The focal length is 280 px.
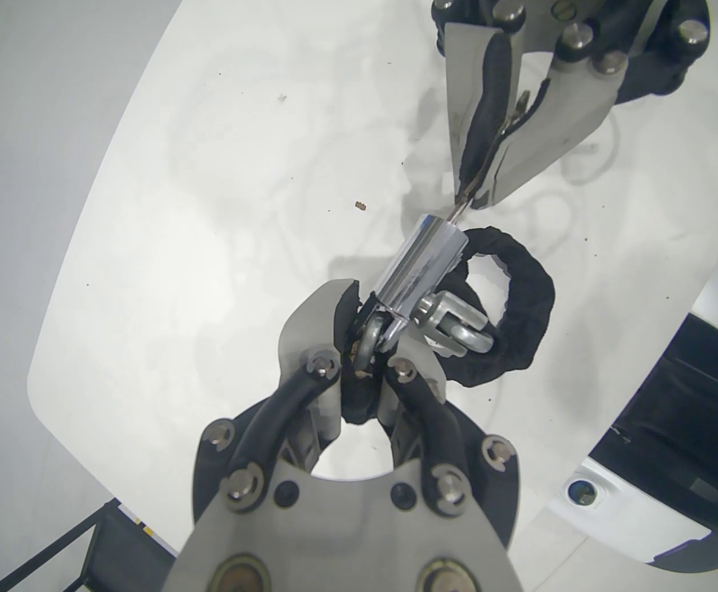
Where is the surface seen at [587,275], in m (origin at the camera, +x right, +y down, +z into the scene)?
(0.191, -0.017, 0.230)

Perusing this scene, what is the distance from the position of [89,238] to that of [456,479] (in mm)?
456

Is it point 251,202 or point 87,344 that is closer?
point 251,202

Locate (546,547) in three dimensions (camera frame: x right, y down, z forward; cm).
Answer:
(54.6, 72.7, 73.0)

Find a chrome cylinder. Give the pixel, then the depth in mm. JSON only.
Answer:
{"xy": [420, 265], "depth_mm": 97}

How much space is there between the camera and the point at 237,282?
0.928 ft

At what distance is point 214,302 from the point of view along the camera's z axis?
11.33 inches

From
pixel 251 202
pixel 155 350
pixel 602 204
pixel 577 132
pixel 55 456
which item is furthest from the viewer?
pixel 55 456

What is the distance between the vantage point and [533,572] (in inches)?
29.11

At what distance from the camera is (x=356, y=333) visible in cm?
10.3

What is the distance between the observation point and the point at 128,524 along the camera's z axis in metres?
0.614

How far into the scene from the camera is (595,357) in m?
0.229

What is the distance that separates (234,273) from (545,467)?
350 mm

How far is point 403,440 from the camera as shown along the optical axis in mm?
80

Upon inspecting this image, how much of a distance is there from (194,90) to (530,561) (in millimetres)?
1308

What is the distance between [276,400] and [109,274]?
1.221 ft

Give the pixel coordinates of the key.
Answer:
[462,208]

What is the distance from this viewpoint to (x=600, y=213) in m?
0.227

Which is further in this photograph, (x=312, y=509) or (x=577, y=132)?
(x=577, y=132)
